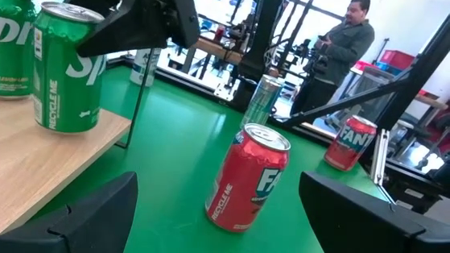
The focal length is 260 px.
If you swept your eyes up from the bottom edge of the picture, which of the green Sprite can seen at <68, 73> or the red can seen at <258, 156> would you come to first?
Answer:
The red can.
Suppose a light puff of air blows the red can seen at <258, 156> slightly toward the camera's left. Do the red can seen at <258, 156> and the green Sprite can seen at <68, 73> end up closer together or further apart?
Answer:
Closer together.
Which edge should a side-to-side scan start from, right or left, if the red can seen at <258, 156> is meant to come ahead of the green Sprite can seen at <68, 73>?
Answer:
Right.
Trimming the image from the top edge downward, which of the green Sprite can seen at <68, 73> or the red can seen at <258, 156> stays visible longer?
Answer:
The red can.
